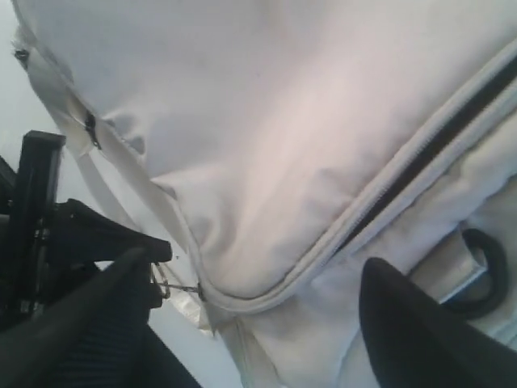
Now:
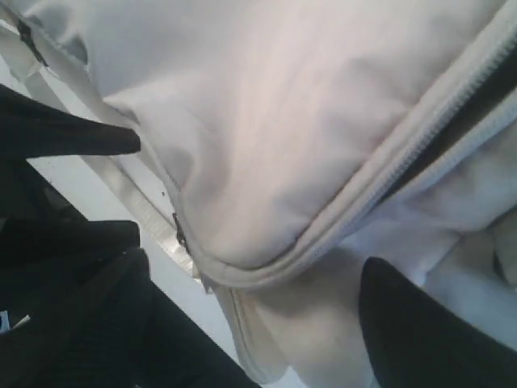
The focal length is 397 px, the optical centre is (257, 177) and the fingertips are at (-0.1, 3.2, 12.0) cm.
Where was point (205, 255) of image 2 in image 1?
[216, 292]
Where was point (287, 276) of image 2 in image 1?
[278, 302]
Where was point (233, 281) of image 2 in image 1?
[238, 308]
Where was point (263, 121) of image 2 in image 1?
[264, 202]
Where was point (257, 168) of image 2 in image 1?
[261, 230]
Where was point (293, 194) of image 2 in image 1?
[285, 245]
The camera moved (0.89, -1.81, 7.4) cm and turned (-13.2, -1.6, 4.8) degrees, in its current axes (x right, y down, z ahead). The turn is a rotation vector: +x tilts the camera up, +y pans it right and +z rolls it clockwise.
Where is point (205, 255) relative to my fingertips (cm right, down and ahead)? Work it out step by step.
In image 1: (216, 292)
Lens distortion: small
With the camera's turn undone = (216, 292) rotated by (13.2, 1.6, -4.8) degrees = (234, 200)
Parallax in y = 200 − 255 = -55 px
Pixels from centre = 200 − 177 = 23 px
Depth = (focal length × move down − pixels from centre × move ahead) / parallax = (397 × (-1.81) − 23 × 7.4) / (-55) = (-718.57 − 170.2) / (-55) = -888.77 / (-55) = 16.2 cm
Right of the camera = (x − centre x) × depth / focal length = (205 − 257) × 16.2 / 397 = -2.1 cm
Down from the camera = (y − centre y) × depth / focal length = (255 − 177) × 16.2 / 397 = 3.2 cm
From the fingertips = (right, down, depth) − fingertips = (-2.1, 3.2, 16.2) − (-0.1, 3.2, 12.0) = (-2.0, 0.0, 4.2) cm
Would the fingertips close on that exact spot? no
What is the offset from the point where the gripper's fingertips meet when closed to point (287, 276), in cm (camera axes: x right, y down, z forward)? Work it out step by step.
In image 1: (278, 302)
Lens distortion: small
With the camera's turn undone = (278, 302) rotated by (13.2, 1.6, -4.8) degrees = (294, 204)
Parallax in y = 204 − 276 = -72 px
Pixels from centre = 204 − 177 = 27 px
Depth = (focal length × move down − pixels from centre × move ahead) / parallax = (397 × (-1.81) − 27 × 7.4) / (-72) = (-718.57 − 199.8) / (-72) = -918.37 / (-72) = 12.8 cm
Right of the camera = (x − centre x) × depth / focal length = (287 − 257) × 12.8 / 397 = 1.0 cm
Down from the camera = (y − centre y) × depth / focal length = (276 − 177) × 12.8 / 397 = 3.2 cm
From the fingertips = (right, down, depth) − fingertips = (1.0, 3.2, 12.8) − (-0.1, 3.2, 12.0) = (1.1, 0.0, 0.8) cm
Would the fingertips close on that exact spot? maybe
